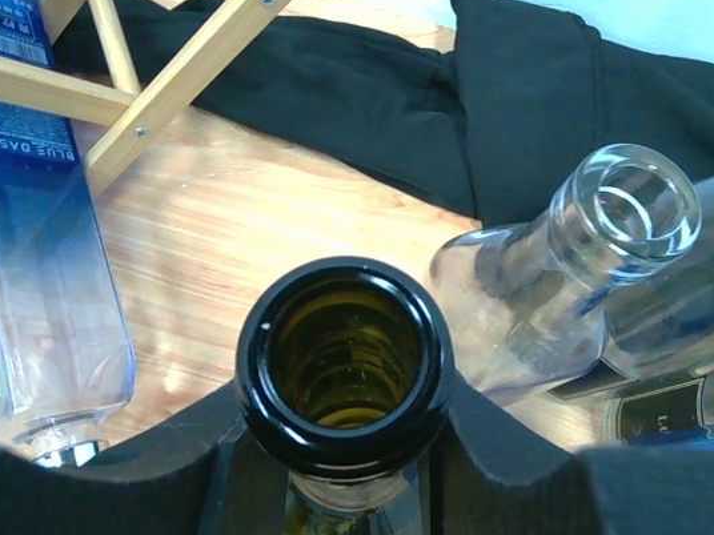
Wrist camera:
Point to an upright dark brown wine bottle, then give the depth in cm. -> x=344, y=362, 12.3 cm
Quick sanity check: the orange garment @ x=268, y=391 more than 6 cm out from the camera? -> not found
